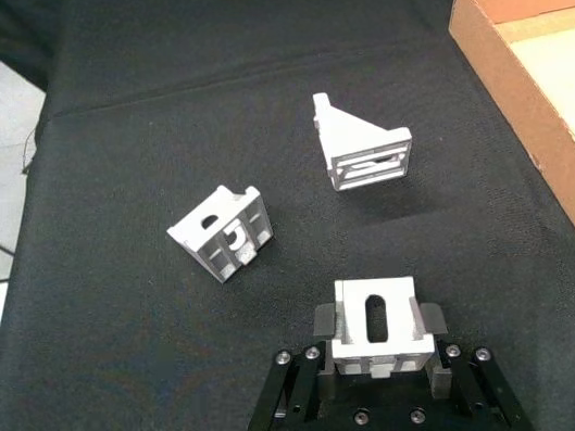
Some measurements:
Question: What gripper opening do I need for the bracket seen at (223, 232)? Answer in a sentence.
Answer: A gripper closing on the bracket seen at (223, 232) needs an opening of about 1.4 in.

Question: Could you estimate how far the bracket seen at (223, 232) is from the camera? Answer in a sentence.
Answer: Measured from the camera, the bracket seen at (223, 232) is 6.8 in away.

